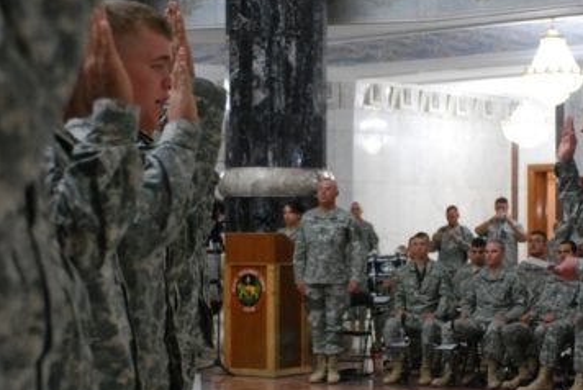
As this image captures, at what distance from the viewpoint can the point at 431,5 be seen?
13.3 m

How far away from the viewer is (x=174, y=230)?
2.79 m

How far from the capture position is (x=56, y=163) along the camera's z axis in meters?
2.06

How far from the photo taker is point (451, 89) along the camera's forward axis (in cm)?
1974

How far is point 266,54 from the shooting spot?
468 inches

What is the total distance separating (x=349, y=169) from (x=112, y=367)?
15.3 meters

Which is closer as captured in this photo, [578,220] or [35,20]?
[35,20]

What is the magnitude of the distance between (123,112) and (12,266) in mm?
845

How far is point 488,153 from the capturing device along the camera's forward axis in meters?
20.7

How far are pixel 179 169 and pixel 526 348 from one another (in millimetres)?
7731

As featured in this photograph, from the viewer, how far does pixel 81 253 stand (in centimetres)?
202

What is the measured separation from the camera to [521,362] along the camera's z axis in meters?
9.99

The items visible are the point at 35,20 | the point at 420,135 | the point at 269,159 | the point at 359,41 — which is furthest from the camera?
the point at 420,135

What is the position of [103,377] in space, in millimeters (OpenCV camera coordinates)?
(-336, 329, 2328)

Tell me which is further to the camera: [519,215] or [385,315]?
[519,215]

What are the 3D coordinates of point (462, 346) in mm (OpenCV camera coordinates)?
(1396, 1237, 10368)

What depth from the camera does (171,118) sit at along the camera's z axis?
2.64 meters

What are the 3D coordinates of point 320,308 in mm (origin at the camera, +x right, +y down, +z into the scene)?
(240, 956, 10753)

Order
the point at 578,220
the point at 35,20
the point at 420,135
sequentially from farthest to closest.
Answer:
the point at 420,135
the point at 578,220
the point at 35,20

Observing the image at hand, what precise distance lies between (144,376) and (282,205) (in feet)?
29.2

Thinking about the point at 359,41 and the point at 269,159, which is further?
the point at 359,41

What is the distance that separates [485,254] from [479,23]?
3.92 meters

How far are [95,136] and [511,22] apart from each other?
12022 millimetres
